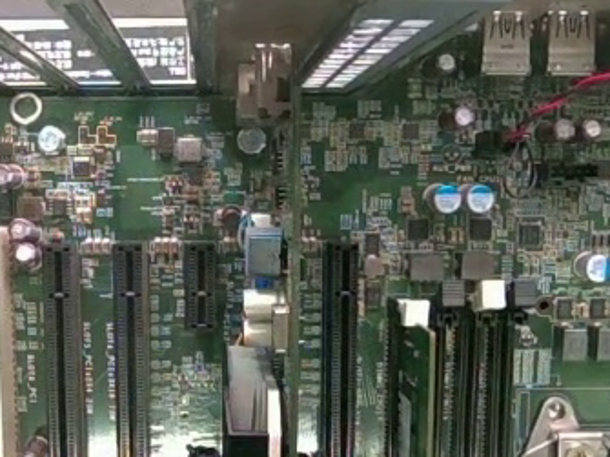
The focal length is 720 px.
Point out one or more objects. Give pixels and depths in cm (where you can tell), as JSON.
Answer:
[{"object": "motherboard", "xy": [97, 172], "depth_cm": 20.5}, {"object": "gpu", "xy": [255, 372]}]

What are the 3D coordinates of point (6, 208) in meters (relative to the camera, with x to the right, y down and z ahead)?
(-0.087, -0.006, 0.202)

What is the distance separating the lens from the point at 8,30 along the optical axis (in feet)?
0.415

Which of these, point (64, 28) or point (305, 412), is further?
point (305, 412)

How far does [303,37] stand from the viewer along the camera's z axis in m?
0.133

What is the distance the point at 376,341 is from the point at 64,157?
107mm

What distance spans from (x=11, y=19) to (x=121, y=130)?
88 millimetres

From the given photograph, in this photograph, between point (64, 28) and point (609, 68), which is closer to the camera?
point (64, 28)

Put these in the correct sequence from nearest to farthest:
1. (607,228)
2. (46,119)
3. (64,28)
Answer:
(64,28) → (46,119) → (607,228)

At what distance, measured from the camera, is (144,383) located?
21.0 centimetres

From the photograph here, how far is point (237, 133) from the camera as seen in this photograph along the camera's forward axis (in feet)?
0.687

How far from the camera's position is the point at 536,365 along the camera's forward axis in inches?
8.82

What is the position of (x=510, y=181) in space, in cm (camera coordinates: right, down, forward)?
(6.0, -1.4, 22.0)

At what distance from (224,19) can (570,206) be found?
0.142m

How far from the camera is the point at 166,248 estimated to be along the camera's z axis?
0.209 m

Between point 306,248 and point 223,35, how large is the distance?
0.304 ft

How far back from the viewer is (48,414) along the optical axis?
206mm

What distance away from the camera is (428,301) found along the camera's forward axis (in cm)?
20.0
